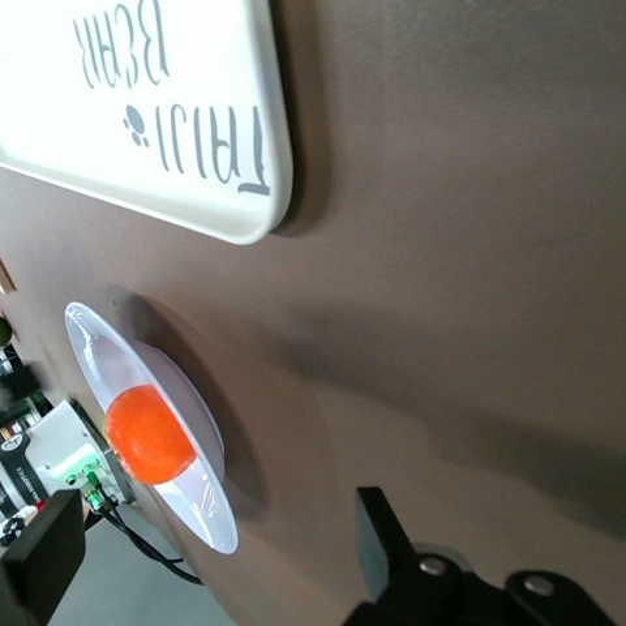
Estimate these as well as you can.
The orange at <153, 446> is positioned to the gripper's left.
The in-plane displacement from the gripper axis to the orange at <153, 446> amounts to 5.6 cm left and 5.1 cm down.
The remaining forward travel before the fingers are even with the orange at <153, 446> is 17.7 cm.
